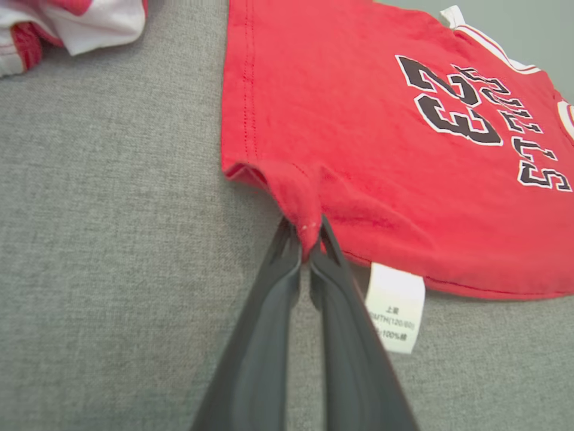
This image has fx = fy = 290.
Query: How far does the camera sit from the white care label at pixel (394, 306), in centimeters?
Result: 11.2
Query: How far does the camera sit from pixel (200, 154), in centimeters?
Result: 13.4
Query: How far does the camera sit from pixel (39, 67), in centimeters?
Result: 12.8
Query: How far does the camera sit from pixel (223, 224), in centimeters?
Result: 12.4
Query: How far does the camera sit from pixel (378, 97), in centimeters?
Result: 19.5
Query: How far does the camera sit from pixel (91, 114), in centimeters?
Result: 12.6
